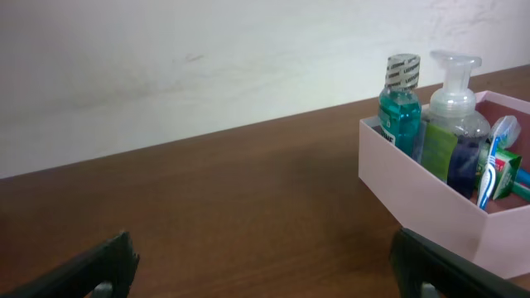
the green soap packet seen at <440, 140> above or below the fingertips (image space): above
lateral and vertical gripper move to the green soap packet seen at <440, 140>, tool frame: right: 20 cm; down: 5 cm
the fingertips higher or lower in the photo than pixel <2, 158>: lower
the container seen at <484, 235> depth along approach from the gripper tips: 8 cm
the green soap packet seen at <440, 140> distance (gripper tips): 29 cm
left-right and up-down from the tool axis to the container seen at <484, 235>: right: 16 cm; down: 7 cm
